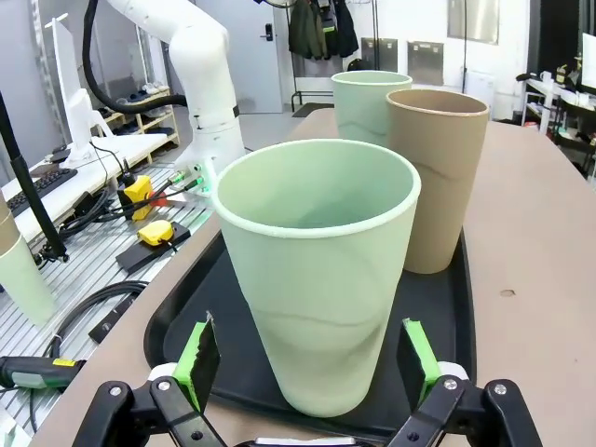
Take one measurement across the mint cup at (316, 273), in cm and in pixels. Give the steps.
Actual size ~ 6.9 cm
Edge pixels: (230, 255), (394, 291)
Size in the image = sqrt((394 - 230)**2 + (291 - 255)**2) = 168 px
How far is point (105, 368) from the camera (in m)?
0.241
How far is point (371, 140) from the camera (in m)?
0.327
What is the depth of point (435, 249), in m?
0.286
